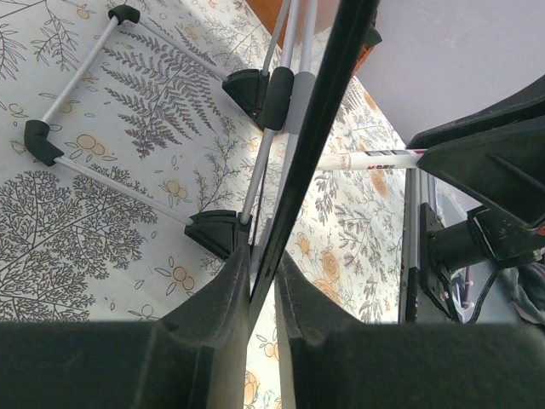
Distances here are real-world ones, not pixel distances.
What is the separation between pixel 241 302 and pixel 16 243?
0.427ft

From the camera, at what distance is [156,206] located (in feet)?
0.706

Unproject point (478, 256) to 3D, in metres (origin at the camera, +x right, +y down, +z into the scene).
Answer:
(0.283, 0.071, 0.502)

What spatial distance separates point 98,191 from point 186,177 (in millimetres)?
67

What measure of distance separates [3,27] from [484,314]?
0.728 m

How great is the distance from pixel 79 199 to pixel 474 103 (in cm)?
72.4

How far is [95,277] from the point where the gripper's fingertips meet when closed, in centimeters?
9.5

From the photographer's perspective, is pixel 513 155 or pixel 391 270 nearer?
pixel 513 155

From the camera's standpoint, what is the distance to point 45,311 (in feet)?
0.533

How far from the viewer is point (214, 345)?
5.1cm

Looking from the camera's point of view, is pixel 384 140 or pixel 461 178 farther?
pixel 384 140

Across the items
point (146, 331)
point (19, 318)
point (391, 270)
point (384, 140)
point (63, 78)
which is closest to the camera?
point (146, 331)

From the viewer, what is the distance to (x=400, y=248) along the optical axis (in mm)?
485

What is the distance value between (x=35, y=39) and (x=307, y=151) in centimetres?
22.3

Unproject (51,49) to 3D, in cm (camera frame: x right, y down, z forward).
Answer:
(-13.7, -9.6, 22.4)

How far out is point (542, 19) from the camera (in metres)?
0.599

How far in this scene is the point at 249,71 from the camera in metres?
0.333

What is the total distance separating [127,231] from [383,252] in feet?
1.055

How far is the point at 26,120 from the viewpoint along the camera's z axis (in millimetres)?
194

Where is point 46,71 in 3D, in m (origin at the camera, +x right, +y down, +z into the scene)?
(-0.134, -0.079, 0.215)

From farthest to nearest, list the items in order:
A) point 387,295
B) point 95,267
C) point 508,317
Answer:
point 508,317
point 387,295
point 95,267

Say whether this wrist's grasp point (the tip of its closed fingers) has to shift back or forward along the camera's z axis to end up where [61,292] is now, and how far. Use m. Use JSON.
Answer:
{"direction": "forward", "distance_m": 0.021}

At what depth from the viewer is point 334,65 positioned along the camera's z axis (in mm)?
66

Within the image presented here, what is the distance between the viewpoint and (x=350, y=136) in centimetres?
52.7

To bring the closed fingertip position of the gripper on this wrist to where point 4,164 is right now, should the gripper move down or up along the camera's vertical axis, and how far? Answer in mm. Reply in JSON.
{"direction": "up", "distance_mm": 40}

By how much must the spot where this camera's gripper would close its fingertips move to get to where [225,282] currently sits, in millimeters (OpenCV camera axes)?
(-10, 2, -45)
